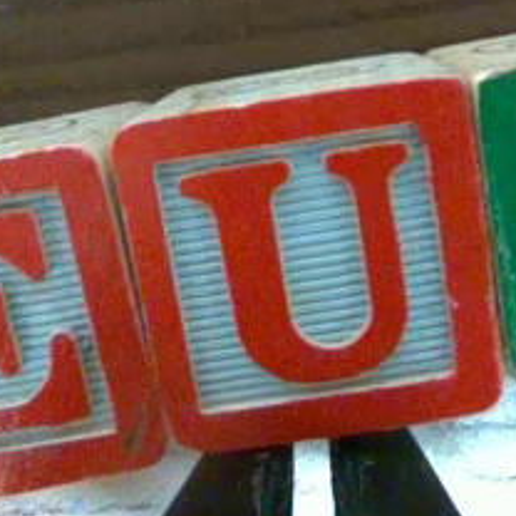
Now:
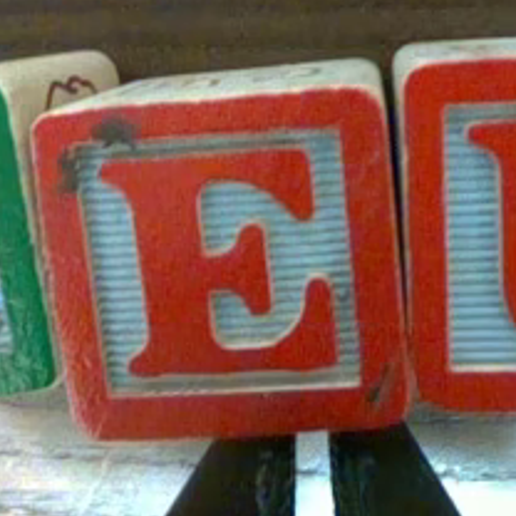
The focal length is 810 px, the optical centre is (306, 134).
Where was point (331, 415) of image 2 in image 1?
[92, 465]
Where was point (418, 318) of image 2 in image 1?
[160, 361]
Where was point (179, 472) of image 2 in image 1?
out of view
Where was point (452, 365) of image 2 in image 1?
[202, 407]
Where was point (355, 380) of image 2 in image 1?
[112, 429]
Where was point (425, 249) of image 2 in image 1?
[157, 295]
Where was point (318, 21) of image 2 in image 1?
[91, 66]
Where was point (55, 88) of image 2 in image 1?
out of view
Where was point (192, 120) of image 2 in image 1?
out of view
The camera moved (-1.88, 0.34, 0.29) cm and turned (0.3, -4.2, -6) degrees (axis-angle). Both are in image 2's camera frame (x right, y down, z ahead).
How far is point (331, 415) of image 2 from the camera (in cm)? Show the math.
Match in image 1: (92, 465)
Lens distortion: small
Corrected for the turn = (92, 465) rotated by (-0.3, 4.2, 6) degrees = (121, 443)
Parallax in x = 121 - 331 = -210 px
Pixels from centre = 121 - 306 = -185 px
Depth = (focal length × move right - pixels from centre × move ahead) / parallax = (810 × (-1.88) - (-185) × 0.29) / (-210) = (-1522.8 - (-53.65)) / (-210) = -1469.15 / (-210) = 7.0 cm
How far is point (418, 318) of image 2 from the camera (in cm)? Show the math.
Match in image 1: (160, 361)
Lens distortion: small
Corrected for the turn = (160, 361) rotated by (-0.3, 4.2, 6) degrees = (198, 350)
Parallax in x = 198 - 418 = -220 px
Pixels from centre = 198 - 306 = -108 px
Depth = (focal length × move right - pixels from centre × move ahead) / parallax = (810 × (-1.88) - (-108) × 0.29) / (-220) = (-1522.8 - (-31.32)) / (-220) = -1491.48 / (-220) = 6.8 cm
